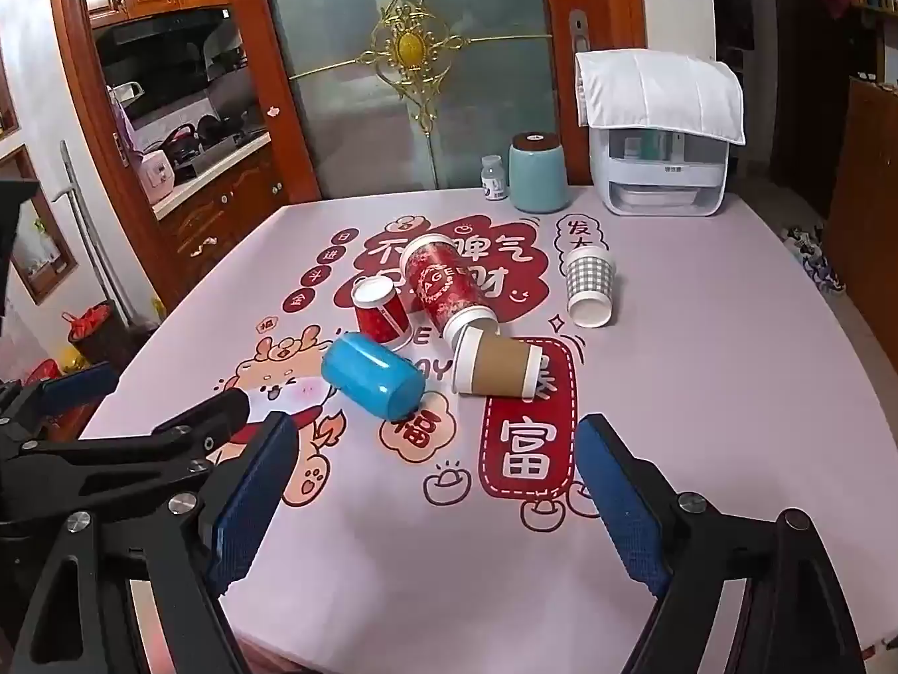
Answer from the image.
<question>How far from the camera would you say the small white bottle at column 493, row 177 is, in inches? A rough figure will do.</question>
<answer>about 31 in</answer>
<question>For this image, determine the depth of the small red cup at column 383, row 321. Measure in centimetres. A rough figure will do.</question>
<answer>about 49 cm</answer>
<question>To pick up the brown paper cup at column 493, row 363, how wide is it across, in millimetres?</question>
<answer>about 85 mm</answer>
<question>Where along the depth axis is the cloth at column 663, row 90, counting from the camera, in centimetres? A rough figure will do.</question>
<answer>about 51 cm</answer>
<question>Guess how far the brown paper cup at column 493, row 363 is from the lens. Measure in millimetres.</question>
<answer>about 396 mm</answer>
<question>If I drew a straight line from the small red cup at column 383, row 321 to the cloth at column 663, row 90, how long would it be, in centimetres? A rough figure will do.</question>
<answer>about 57 cm</answer>
